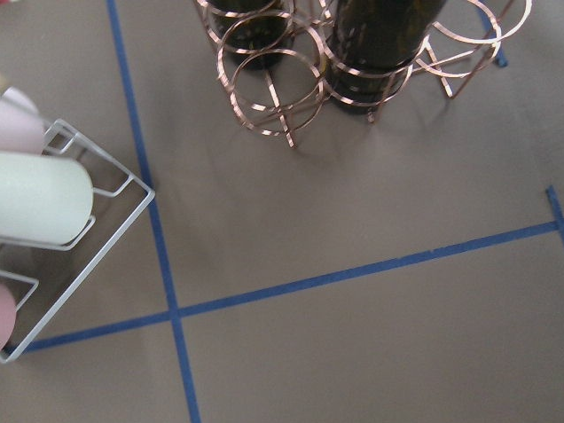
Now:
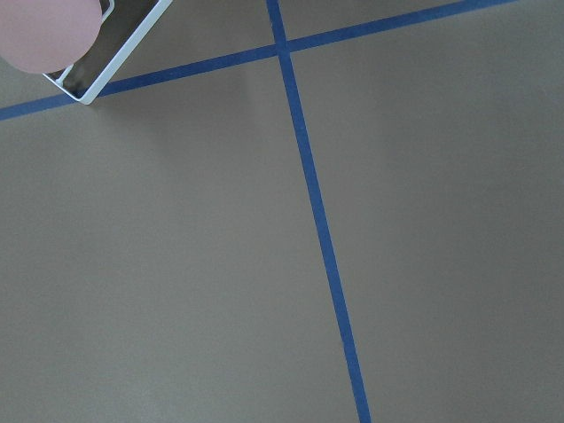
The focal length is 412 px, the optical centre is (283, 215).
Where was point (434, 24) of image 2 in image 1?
[298, 294]
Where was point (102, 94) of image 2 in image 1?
[26, 351]
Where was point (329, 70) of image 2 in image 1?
[212, 333]
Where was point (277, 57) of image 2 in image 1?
[170, 321]
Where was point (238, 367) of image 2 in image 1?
out of view
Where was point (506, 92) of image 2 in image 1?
[360, 353]
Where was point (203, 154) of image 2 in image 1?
[105, 404]
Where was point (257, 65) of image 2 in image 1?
[153, 328]
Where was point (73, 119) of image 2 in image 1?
[1, 371]
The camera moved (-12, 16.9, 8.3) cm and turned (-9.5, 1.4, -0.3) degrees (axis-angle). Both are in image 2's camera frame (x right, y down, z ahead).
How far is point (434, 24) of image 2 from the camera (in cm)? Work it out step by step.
Match in image 1: (298, 294)
Lens distortion: small
Corrected for the turn = (298, 294) rotated by (9.5, -1.4, 0.3) degrees = (287, 225)
Shift in y = 225 − 24 = 201 px
Pixels from centre = 225 − 215 = 10 px
Depth = (focal length × move down − pixels from centre × move ahead) / shift = (412 × 16.9 − 10 × 8.3) / 201 = (6962.8 − 83) / 201 = 6879.8 / 201 = 34.2 cm
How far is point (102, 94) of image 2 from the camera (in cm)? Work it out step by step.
Match in image 1: (26, 351)
Lens distortion: small
Corrected for the turn = (26, 351) rotated by (9.5, -1.4, 0.3) degrees = (22, 279)
Shift in y = 279 − 94 = 185 px
Pixels from centre = 279 − 215 = 64 px
Depth = (focal length × move down − pixels from centre × move ahead) / shift = (412 × 16.9 − 64 × 8.3) / 185 = (6962.8 − 531.2) / 185 = 6431.6 / 185 = 34.8 cm
